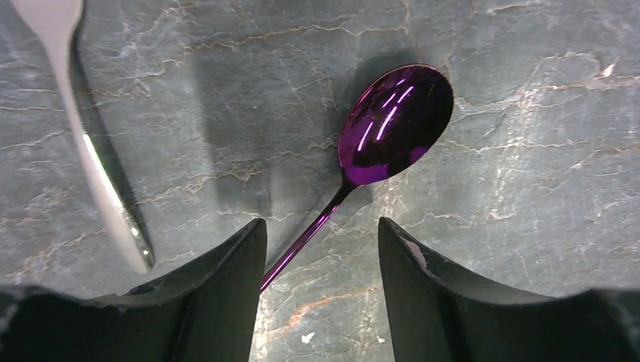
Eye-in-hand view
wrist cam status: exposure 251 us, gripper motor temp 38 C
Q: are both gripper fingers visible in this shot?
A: Yes, both are visible.
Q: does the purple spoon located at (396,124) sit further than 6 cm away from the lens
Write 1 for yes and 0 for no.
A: 1
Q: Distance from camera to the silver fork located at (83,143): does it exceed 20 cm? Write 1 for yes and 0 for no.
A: 0
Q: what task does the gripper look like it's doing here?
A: It looks like it's lining up to pick up the purple spoon.
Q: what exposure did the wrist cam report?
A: 251 us
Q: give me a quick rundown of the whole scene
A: A shiny purple spoon lies on a grey, marble-look surface with pale and brownish veins, its handle running down toward the gripper. A silver utensil is on the left with its head cut off by the top edge of the frame. Two black gripper fingers come in from the bottom.
